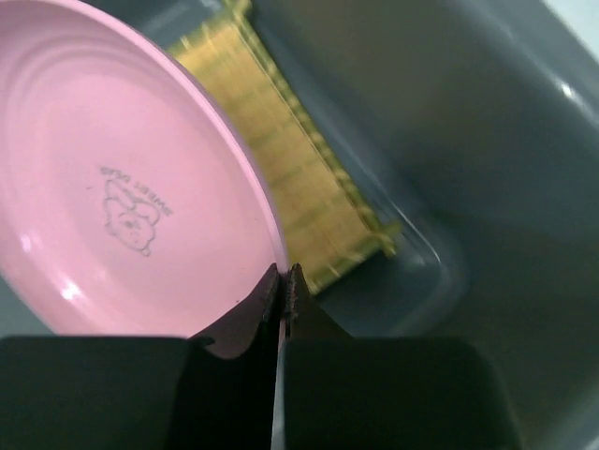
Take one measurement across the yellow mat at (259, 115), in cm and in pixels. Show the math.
Actual size ~ 20.8 cm
Edges: (200, 26), (358, 264)
Apparent size = sqrt((358 - 200)**2 + (264 - 26)**2) = 286 px
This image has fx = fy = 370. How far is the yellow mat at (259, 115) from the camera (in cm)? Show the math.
Depth = focal length * actual size / apparent size = 370 * 20.8 / 286 = 26.9 cm
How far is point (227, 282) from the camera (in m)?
0.162
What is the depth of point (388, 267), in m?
0.259
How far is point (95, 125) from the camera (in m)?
0.151
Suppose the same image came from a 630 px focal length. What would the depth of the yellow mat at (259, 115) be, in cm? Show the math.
Depth = focal length * actual size / apparent size = 630 * 20.8 / 286 = 45.8 cm
